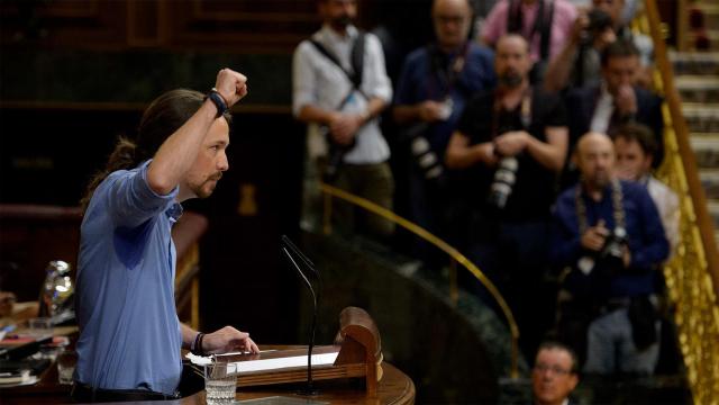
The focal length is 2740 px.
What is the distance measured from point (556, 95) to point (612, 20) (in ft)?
5.24

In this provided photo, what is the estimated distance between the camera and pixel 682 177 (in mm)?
14906

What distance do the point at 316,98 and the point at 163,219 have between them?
368 inches

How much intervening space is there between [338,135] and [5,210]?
3119 millimetres

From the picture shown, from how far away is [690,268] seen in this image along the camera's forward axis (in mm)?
14148

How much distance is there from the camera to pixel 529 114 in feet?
48.0

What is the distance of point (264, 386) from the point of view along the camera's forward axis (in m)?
7.09

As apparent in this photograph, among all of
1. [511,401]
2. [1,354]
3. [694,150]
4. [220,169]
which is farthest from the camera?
[694,150]

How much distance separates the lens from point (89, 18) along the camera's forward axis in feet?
66.0

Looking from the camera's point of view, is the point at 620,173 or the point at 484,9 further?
the point at 484,9

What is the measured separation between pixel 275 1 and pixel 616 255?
280 inches

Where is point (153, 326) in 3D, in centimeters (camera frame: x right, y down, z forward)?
(-52, 31, 689)

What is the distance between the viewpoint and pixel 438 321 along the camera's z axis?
51.3 ft

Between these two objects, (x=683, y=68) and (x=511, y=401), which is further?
(x=683, y=68)

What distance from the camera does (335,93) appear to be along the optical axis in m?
16.2

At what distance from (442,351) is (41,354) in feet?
19.6

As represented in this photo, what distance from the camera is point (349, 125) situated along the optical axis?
15.8 meters

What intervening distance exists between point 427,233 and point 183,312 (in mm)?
3418

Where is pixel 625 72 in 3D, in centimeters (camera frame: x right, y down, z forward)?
(145, -71, 1493)

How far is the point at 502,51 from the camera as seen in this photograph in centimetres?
1433

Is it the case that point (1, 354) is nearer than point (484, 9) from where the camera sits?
Yes

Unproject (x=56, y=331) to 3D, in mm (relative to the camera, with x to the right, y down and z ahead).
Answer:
(-1161, 493, 10484)

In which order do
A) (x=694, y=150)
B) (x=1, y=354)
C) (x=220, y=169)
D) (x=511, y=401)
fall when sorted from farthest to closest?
(x=694, y=150), (x=511, y=401), (x=1, y=354), (x=220, y=169)
